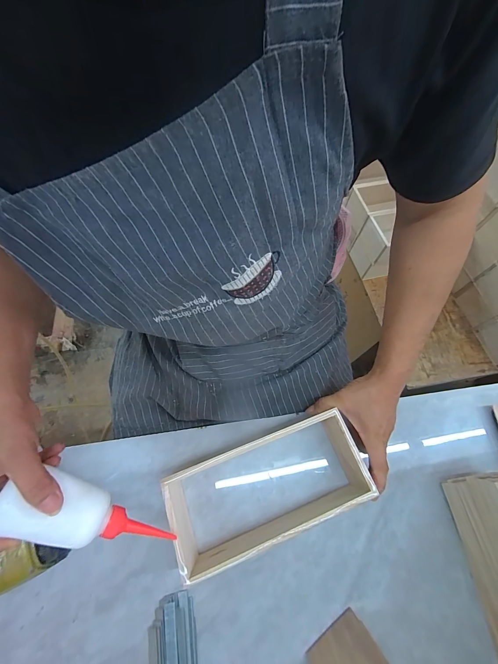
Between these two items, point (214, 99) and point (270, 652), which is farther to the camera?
point (270, 652)

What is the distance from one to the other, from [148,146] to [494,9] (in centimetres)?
20.9

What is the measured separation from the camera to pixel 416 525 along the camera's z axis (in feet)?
1.28

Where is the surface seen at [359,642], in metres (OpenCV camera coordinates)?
(0.127, 0.358, 0.314)

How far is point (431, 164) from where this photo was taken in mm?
244

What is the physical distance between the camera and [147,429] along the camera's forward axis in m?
0.45

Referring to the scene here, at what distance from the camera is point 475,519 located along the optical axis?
344mm

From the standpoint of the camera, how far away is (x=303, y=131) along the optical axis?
168mm

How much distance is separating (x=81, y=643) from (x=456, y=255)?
0.64m

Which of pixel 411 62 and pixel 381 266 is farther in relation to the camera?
pixel 381 266

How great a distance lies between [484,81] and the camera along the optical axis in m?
0.19

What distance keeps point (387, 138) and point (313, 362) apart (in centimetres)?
31.5

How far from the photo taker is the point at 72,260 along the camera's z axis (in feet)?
0.82

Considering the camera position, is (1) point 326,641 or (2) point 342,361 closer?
(1) point 326,641

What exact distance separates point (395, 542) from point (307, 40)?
534 mm

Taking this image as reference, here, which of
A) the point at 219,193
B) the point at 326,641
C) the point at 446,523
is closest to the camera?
the point at 219,193

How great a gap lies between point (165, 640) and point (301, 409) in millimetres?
329

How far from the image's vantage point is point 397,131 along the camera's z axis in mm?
189

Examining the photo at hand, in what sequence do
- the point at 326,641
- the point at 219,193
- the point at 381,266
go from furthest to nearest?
1. the point at 381,266
2. the point at 326,641
3. the point at 219,193

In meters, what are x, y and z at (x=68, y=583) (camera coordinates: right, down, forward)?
(-0.238, 0.332, 0.359)

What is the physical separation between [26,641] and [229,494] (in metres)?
0.29

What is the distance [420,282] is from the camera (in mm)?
321

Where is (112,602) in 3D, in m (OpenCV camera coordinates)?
(-0.175, 0.347, 0.349)
